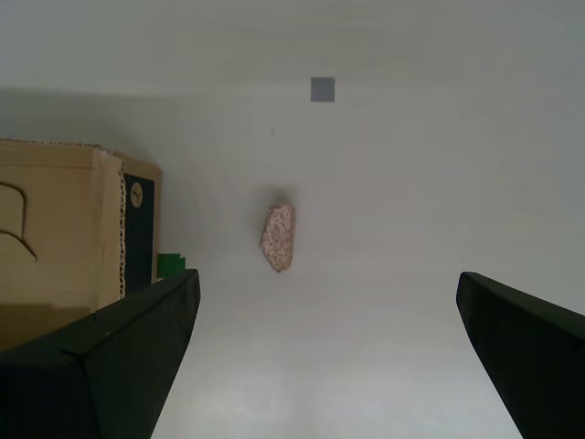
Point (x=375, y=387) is 0.0 inches above the table.
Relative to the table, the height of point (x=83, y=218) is 0.6 inches.
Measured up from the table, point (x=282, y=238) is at 1.3 inches.
